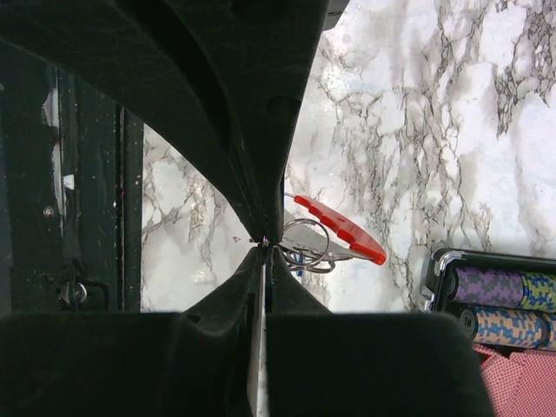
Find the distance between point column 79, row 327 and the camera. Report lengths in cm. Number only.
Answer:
3.3
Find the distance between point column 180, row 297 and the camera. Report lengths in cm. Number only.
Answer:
39.8
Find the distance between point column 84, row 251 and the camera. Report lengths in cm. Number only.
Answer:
39.0
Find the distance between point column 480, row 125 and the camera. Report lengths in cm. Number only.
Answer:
35.4
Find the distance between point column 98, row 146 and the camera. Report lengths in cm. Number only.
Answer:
36.8
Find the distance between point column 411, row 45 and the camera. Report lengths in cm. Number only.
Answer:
34.1
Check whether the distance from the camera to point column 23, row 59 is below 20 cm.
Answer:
no
